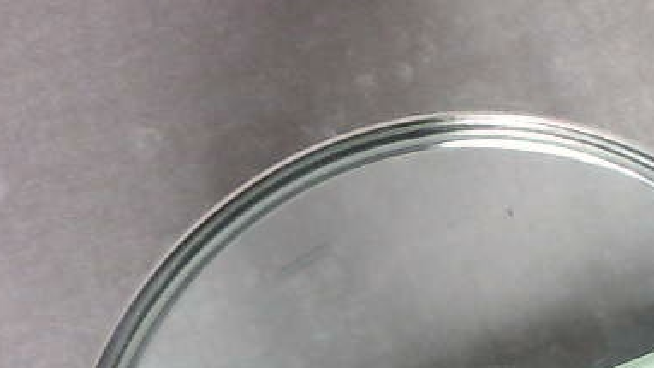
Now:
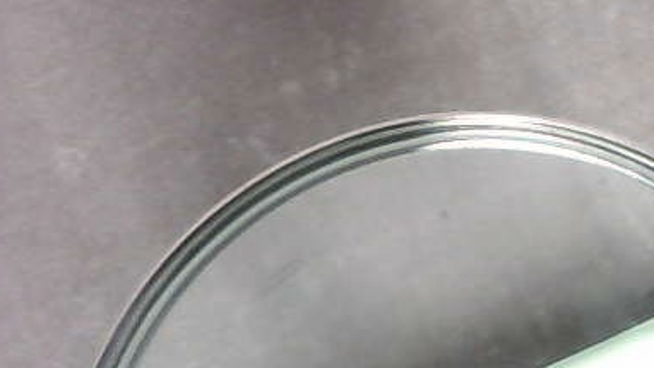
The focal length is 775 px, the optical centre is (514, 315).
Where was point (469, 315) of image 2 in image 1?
[530, 313]
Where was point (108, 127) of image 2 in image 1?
[185, 110]
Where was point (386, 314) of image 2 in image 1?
[448, 307]
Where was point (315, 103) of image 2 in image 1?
[388, 96]
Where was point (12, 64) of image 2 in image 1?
[93, 42]
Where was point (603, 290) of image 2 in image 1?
out of view
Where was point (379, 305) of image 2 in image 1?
[442, 298]
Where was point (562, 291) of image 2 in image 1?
[622, 294]
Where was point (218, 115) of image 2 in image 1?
[293, 103]
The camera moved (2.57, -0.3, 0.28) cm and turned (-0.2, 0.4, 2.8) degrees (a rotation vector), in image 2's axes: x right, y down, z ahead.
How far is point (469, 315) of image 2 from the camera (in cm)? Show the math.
Match in image 1: (530, 313)
Lens distortion: small
Corrected for the turn = (530, 313) rotated by (0.2, -0.4, -2.8) degrees = (524, 310)
Shift in x = 524 - 469 = 55 px
Pixels from centre = 524 - 514 = 10 px
Depth = (focal length * move right - pixels from centre * move ahead) / shift = (775 * 2.57 - 10 * 0.28) / 55 = (1991.75 - 2.8) / 55 = 1988.95 / 55 = 36.2 cm
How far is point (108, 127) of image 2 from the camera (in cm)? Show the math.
Match in image 1: (185, 110)
Lens distortion: small
Corrected for the turn = (185, 110) rotated by (0.2, -0.4, -2.8) degrees = (169, 123)
Shift in x = 169 - 108 = 61 px
Pixels from centre = 169 - 514 = -345 px
Depth = (focal length * move right - pixels from centre * move ahead) / shift = (775 * 2.57 - (-345) * 0.28) / 61 = (1991.75 - (-96.6)) / 61 = 2088.35 / 61 = 34.2 cm
